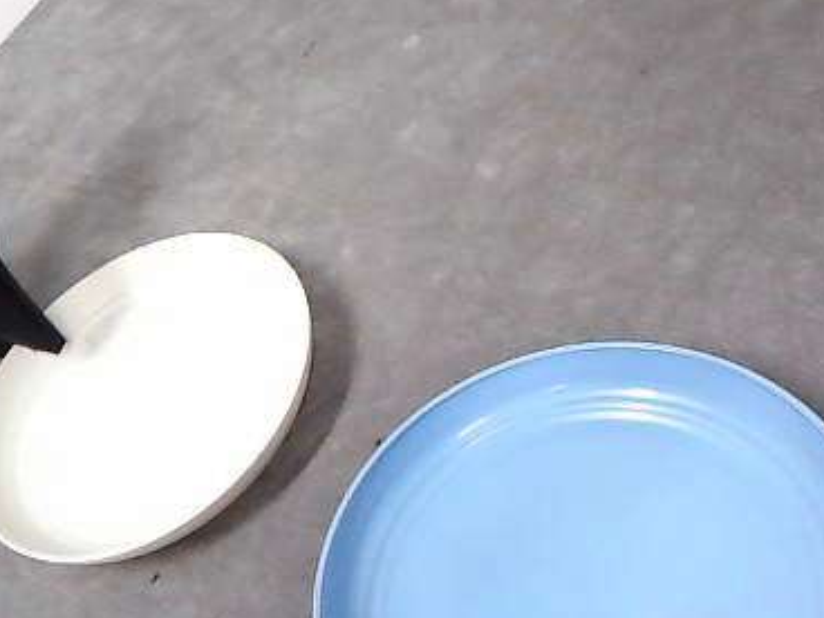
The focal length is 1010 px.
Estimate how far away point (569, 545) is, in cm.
38.4
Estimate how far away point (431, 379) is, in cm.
46.3
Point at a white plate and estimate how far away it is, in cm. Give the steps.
Position in the image: (146, 392)
Opposite edges: (2, 543), (285, 259)
Span in pixels = sqrt((285 - 2)^2 + (543 - 259)^2) = 401 px
Physical span: about 19.6 cm
Distance = focal length * physical span / span in pixels = 1010 * 19.6 / 401 = 49.4 cm
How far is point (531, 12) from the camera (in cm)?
58.0
